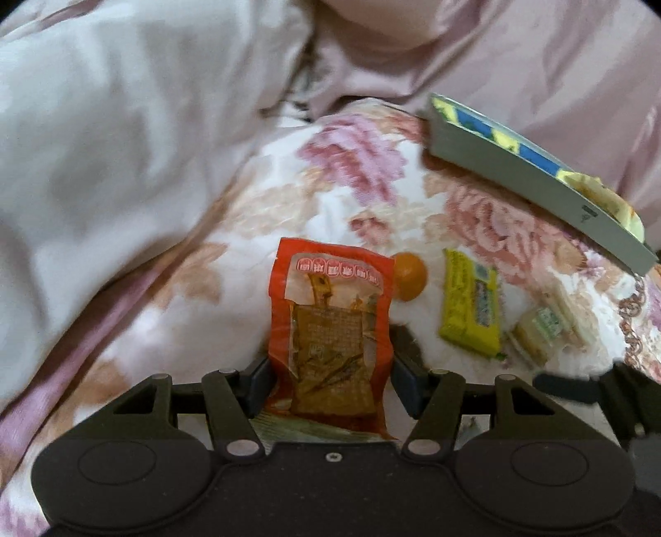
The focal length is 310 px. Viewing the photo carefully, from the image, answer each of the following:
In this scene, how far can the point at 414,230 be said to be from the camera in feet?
0.930

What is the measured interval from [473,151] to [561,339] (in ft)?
0.607

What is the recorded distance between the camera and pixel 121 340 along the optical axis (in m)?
0.152

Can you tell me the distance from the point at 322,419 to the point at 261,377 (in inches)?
1.25

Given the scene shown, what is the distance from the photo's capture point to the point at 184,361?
0.494 feet

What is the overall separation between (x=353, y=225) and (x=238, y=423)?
21.6 centimetres

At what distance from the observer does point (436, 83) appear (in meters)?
0.452

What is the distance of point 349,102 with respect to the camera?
1.179ft

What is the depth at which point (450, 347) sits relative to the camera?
20.5 centimetres

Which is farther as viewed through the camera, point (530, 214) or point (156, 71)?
point (530, 214)

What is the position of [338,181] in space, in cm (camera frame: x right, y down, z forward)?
(0.4, -9.4, 27.0)

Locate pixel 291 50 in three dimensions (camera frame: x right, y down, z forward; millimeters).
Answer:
(-44, -243, 251)

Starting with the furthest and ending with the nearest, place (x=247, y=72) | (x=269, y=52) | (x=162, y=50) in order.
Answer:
1. (x=269, y=52)
2. (x=247, y=72)
3. (x=162, y=50)

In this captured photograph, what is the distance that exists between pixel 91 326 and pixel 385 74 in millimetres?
469

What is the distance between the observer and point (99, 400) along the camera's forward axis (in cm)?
11.5

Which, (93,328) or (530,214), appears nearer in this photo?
(93,328)

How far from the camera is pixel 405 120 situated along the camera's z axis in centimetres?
31.4

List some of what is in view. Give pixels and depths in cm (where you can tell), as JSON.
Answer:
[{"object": "pale wrapped pastry", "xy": [537, 331], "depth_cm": 21.0}, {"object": "yellow wrapped bar", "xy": [471, 308], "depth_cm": 22.3}, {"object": "grey box", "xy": [533, 182], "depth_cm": 23.8}, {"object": "floral bedspread", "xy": [364, 182], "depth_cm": 28.1}, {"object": "red snack packet", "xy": [329, 326]}]
